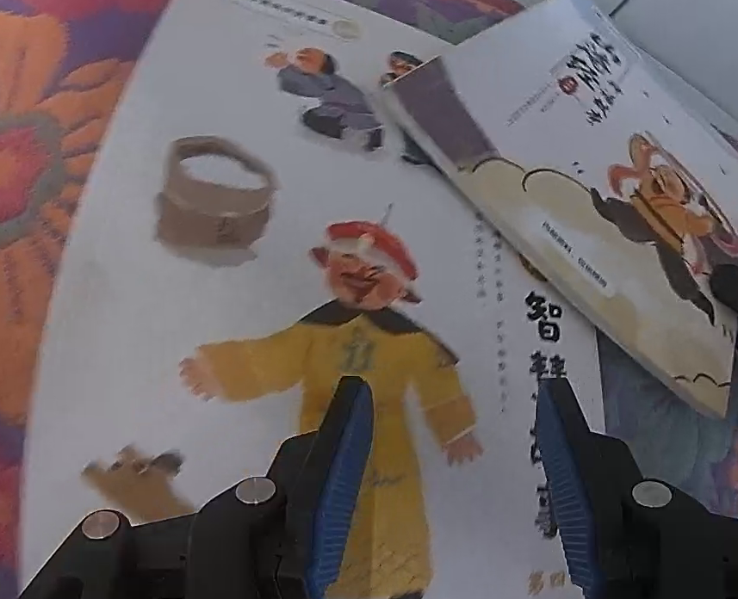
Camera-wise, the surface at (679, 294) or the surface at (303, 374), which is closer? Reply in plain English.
Depth-wise, of the surface at (679, 294) and the surface at (303, 374), the nearer is the surface at (303, 374).

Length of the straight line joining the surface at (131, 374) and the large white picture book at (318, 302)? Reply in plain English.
From the surface at (131, 374) to the large white picture book at (318, 302) it is 0.052 m.

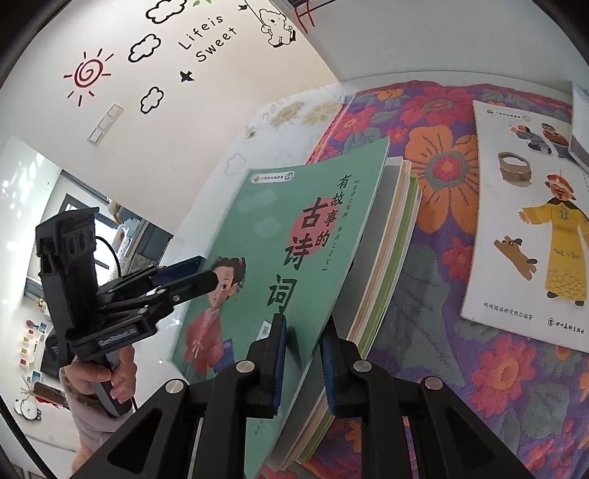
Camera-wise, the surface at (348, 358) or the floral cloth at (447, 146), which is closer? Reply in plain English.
Depth-wise, of the surface at (348, 358) and the floral cloth at (447, 146), the nearer is the surface at (348, 358).

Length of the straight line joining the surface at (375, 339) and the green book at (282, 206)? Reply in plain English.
From the surface at (375, 339) to the green book at (282, 206) it is 0.123 m.

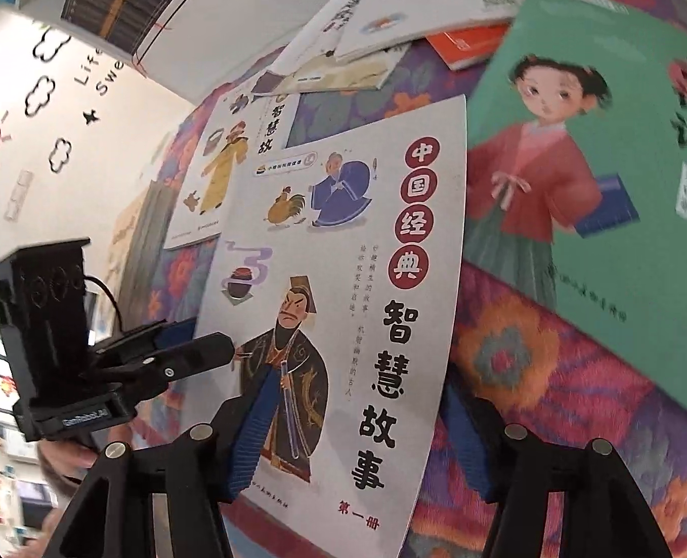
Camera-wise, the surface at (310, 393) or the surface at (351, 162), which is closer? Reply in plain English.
Depth-wise, of the surface at (310, 393) and the surface at (351, 162), the nearer is the surface at (310, 393).

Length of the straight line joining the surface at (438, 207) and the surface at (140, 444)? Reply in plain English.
From the surface at (438, 207) to the surface at (140, 444) it is 0.360 m.

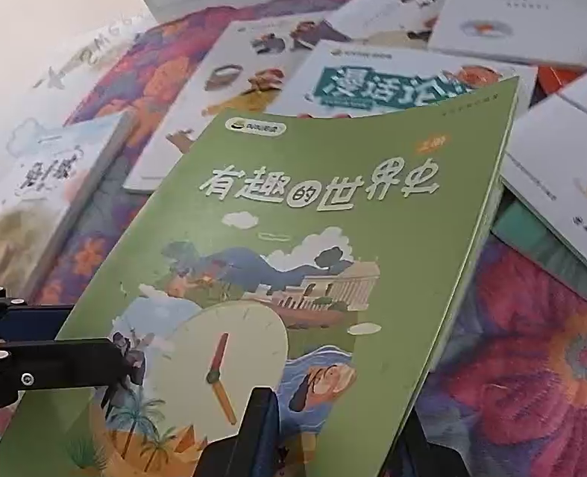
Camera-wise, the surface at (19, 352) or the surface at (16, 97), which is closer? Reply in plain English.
Depth-wise, of the surface at (19, 352) and the surface at (16, 97), the nearer is the surface at (19, 352).

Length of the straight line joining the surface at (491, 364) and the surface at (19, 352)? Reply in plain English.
From the surface at (491, 364) to the surface at (19, 352) it is 0.190 m.

